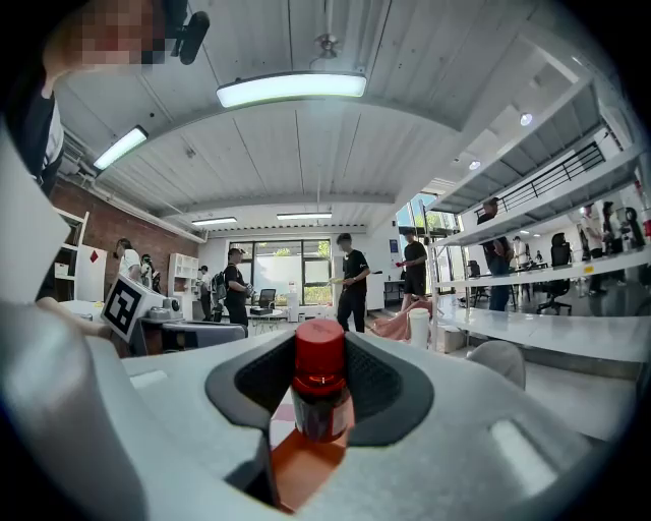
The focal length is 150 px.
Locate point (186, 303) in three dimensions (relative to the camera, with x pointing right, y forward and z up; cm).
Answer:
(-362.9, 321.9, -124.7)

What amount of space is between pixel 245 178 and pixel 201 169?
0.76 m

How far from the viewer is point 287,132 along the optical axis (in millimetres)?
1575

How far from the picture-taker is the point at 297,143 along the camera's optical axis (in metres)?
1.77

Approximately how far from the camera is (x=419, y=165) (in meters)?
2.08

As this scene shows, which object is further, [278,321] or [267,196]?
[278,321]

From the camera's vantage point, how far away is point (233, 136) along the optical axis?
4.894 feet

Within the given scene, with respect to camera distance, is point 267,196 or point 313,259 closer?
point 267,196

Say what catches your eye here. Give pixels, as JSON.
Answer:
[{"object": "small bottle", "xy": [320, 392]}]

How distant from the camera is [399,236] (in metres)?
4.94

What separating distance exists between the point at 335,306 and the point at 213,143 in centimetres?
422.0

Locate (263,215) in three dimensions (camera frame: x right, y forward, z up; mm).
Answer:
(-1545, 3824, 1100)

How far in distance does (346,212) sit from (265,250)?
2704mm

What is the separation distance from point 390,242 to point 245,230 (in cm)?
474.6

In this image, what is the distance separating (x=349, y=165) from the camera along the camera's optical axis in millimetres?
2220

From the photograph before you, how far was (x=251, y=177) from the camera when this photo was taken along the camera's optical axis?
234.1cm

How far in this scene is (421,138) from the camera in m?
1.57

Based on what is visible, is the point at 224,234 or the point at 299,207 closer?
the point at 299,207
